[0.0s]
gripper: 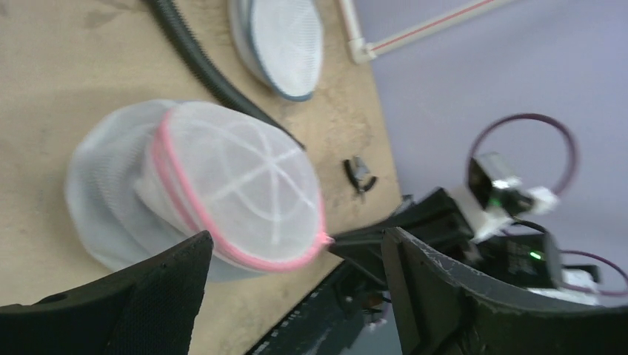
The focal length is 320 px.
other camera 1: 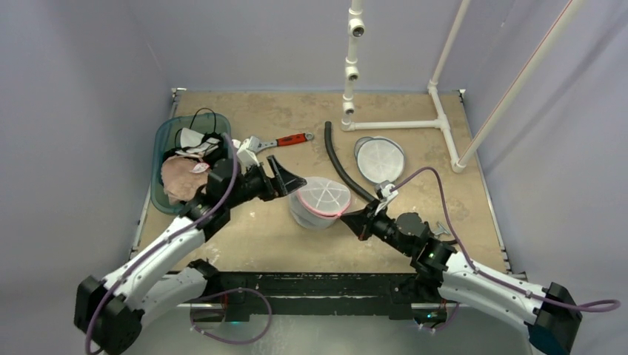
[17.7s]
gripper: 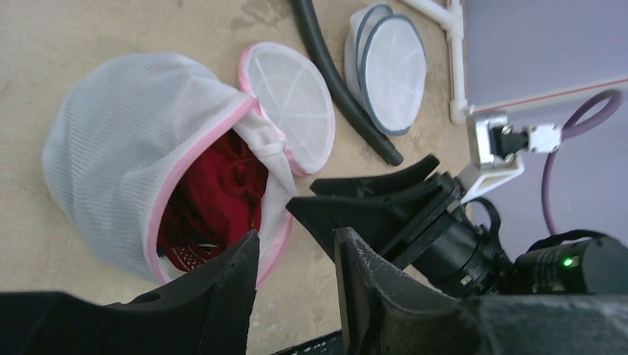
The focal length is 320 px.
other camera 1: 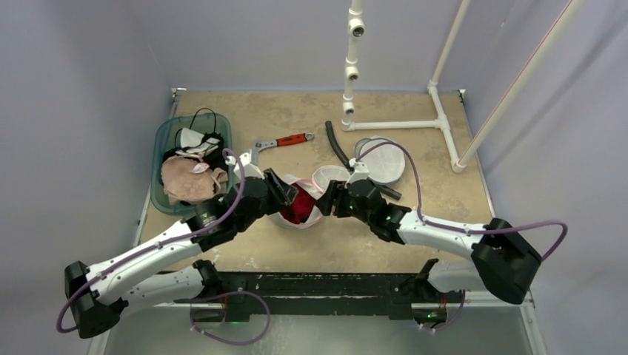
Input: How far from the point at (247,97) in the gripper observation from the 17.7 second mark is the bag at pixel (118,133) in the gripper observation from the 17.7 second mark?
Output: It comes to 8.3cm.
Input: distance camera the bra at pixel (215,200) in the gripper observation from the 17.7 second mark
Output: It's about 23.9cm away.
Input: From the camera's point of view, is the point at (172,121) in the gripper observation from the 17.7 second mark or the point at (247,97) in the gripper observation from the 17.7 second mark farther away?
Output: The point at (247,97) in the gripper observation from the 17.7 second mark is the more distant one.
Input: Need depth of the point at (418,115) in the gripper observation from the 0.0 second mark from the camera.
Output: Looks like 74.0cm.
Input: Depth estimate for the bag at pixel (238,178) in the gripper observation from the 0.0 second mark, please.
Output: It's 22.3cm away.
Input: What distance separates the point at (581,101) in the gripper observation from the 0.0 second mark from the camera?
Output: Close to 57.4cm.
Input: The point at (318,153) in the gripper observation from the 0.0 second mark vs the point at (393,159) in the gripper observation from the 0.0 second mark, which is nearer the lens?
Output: The point at (318,153) in the gripper observation from the 0.0 second mark is nearer the lens.
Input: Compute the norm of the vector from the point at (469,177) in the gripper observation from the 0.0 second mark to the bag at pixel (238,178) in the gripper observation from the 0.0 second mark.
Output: About 21.6cm apart.
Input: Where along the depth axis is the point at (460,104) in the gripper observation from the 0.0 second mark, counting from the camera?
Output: 68.7cm from the camera.
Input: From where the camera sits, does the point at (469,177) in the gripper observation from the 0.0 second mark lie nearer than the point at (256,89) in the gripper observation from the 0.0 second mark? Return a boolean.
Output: true
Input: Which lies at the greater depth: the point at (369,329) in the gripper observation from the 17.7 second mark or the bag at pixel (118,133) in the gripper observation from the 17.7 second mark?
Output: The bag at pixel (118,133) in the gripper observation from the 17.7 second mark is farther.
